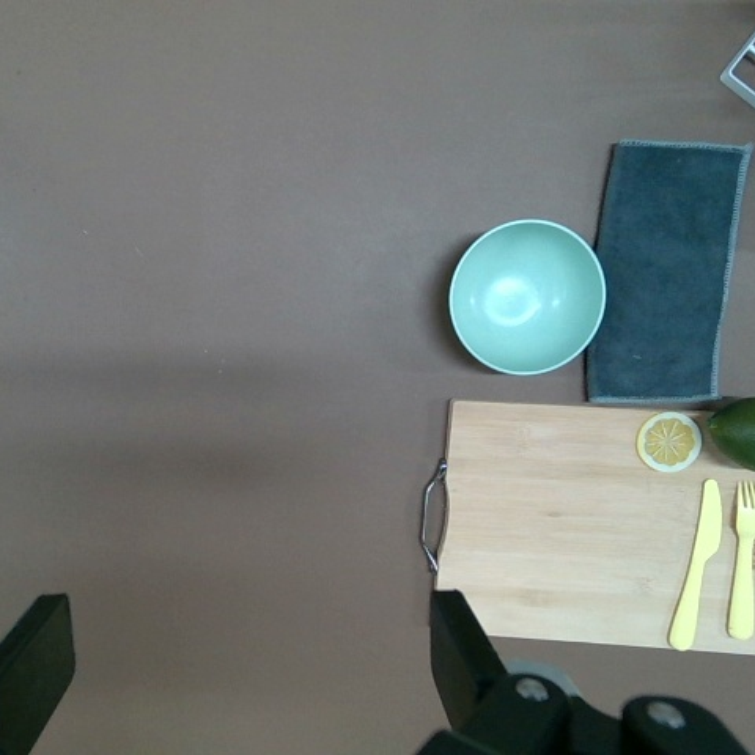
(1) Width across the mint green bowl, please. (Unit: centimeters) Digits only.
Solution: 13.2
